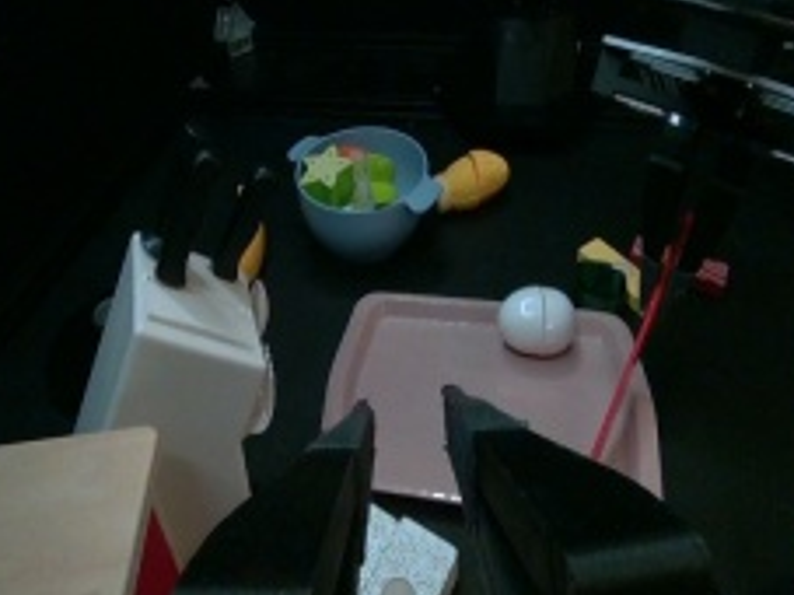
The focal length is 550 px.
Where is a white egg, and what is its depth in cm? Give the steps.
Location: (540, 320)
Edge pixels: (498, 322), (575, 322)
Size in the image = 575 - 498 = 77 px
Actual size: about 5.9 cm
Depth = focal length * actual size / size in the image = 550 * 5.9 / 77 = 42.1 cm
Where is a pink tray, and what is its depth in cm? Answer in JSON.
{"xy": [397, 355], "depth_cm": 43.7}
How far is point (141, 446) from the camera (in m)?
0.229
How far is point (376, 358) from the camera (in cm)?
43.7
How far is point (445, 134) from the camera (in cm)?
66.6
